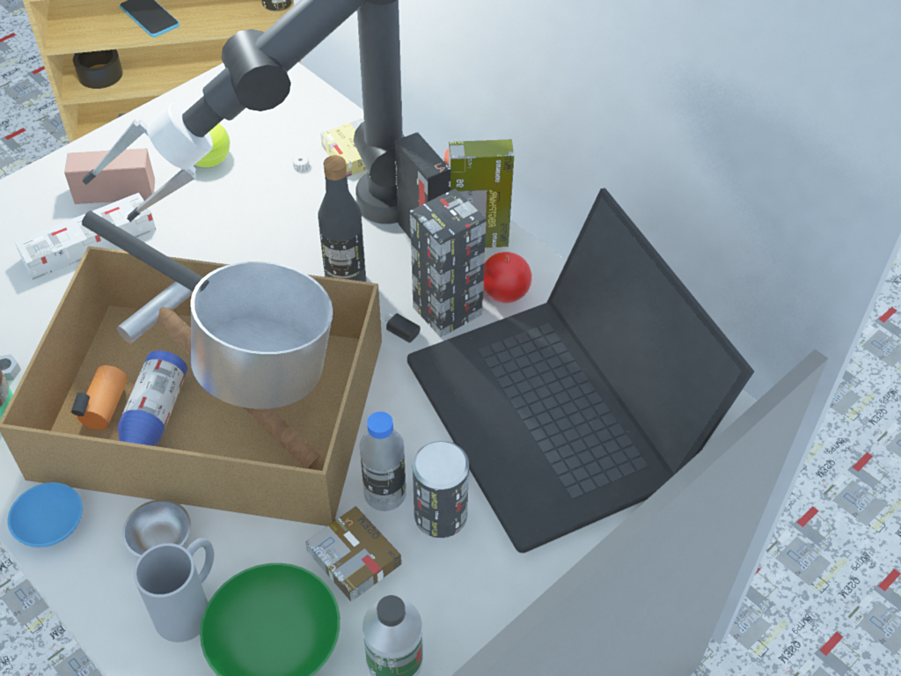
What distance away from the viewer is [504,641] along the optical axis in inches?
46.81

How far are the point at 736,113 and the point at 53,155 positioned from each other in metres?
1.081

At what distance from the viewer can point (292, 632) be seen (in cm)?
134.0

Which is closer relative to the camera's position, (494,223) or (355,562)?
(355,562)

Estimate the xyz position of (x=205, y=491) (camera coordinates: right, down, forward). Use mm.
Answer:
(-299, 187, 1416)

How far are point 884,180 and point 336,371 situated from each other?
73.5cm

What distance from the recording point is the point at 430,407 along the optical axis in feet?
5.077

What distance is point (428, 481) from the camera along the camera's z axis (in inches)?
52.43

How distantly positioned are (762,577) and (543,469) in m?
0.969

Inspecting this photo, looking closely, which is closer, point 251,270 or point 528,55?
point 251,270

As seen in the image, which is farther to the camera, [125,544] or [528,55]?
[528,55]

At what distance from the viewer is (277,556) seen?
4.612ft

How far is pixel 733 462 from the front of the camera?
139.3cm

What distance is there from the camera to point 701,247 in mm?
1586

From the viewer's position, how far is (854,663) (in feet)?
7.038

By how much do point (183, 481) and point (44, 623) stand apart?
96.8cm

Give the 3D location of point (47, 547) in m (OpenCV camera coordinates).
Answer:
(-0.491, 0.255, 1.411)
